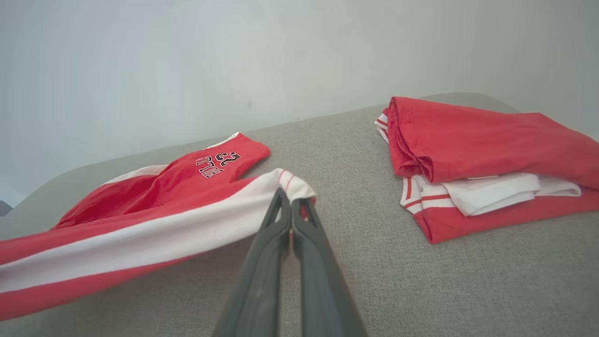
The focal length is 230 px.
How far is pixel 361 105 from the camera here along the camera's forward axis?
550 mm

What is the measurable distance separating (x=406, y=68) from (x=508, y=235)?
16.72 inches

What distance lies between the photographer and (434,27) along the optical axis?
43.5cm

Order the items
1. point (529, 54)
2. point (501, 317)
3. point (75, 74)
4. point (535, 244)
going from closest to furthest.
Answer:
point (501, 317), point (535, 244), point (529, 54), point (75, 74)

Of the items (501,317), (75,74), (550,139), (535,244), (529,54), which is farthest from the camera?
(75,74)

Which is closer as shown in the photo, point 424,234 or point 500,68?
point 424,234

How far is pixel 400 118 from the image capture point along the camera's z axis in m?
0.270

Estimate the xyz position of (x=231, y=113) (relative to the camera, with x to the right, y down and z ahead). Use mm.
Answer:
(-178, -190, 593)

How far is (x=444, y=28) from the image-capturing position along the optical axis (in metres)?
0.435

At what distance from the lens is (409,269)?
0.185m

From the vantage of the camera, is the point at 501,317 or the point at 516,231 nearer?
the point at 501,317

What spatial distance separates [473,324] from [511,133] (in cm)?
19.9

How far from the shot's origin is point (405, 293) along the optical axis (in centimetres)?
17.4

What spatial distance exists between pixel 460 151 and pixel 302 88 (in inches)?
15.89

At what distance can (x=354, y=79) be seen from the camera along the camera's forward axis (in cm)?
51.3

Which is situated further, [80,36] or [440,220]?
[80,36]

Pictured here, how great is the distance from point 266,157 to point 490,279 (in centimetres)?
28.6

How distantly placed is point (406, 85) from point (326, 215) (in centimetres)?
43.0

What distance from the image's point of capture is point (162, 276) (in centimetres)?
22.8

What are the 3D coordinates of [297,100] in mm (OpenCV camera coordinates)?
(-7, -208, 558)

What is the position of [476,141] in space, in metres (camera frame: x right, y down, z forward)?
(0.181, -0.046, 0.231)

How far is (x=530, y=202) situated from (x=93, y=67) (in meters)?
0.857

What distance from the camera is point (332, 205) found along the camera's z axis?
0.812 feet
